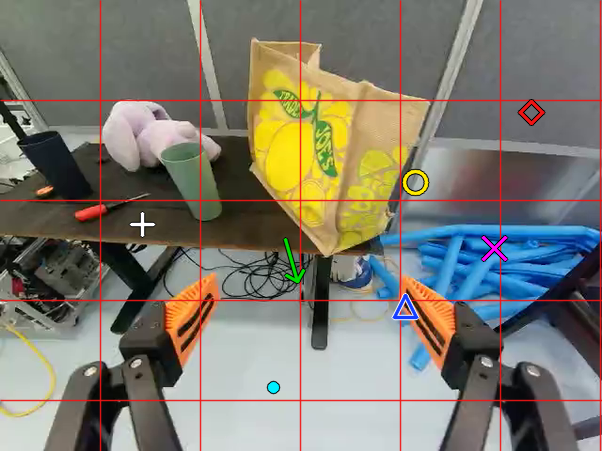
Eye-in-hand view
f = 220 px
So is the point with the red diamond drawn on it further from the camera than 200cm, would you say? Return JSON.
{"answer": false}
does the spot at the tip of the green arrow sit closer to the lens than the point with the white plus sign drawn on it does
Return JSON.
{"answer": false}
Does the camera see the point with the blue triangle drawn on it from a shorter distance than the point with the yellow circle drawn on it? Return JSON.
{"answer": true}
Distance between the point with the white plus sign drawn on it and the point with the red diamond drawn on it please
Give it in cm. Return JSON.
{"answer_cm": 133.2}
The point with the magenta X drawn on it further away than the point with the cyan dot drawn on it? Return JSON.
{"answer": true}
